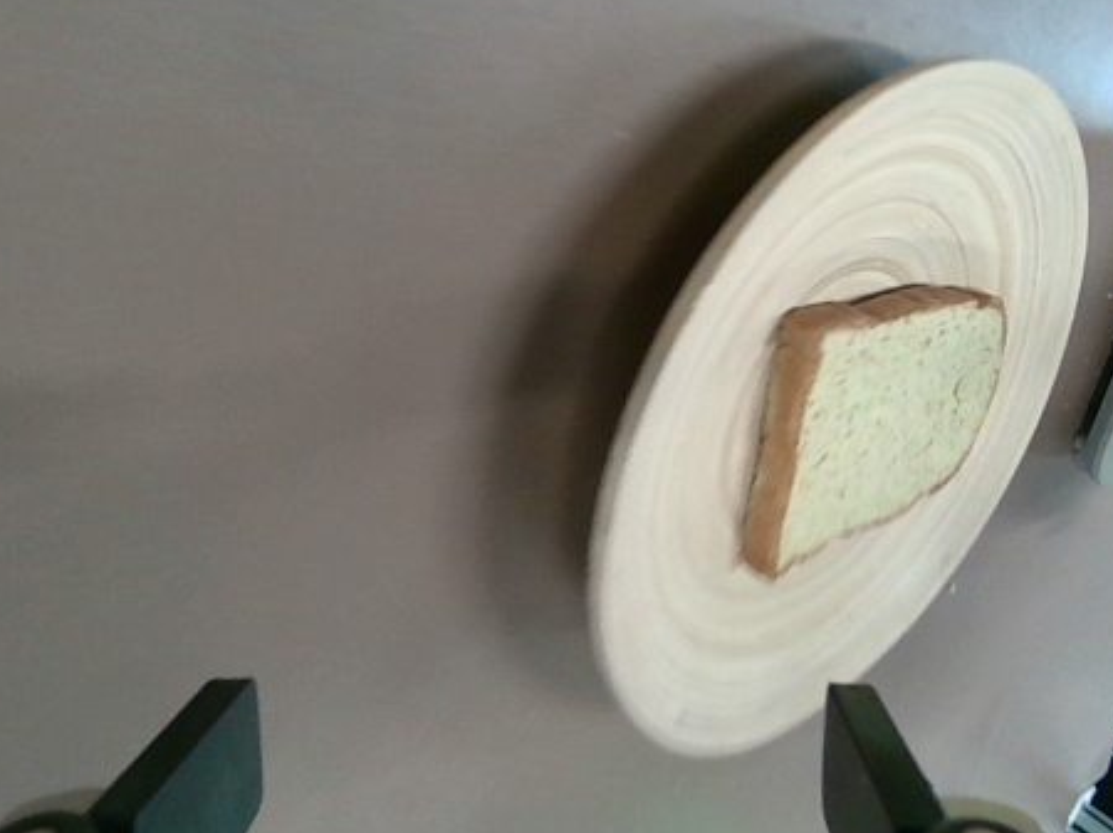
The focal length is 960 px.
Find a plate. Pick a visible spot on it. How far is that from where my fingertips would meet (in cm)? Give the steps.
Where the fingertips would meet: at (541, 738), depth ≈ 16.4 cm
Plate: at (948, 179), depth ≈ 35.9 cm
Ahead = object depth - fingertip depth = 35.9 - 16.4 = 19.5 cm
Right of the fingertips ≈ 14.1 cm
Down from the fingertips ≈ -13.6 cm
Distance = sqrt(ahead^2 + right^2 + down^2) = sqrt(19.5^2 + 14.1^2 + (-13.6)^2) = 27.6 cm
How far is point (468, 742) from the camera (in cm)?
35.6
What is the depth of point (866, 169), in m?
0.320
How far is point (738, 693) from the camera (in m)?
0.408
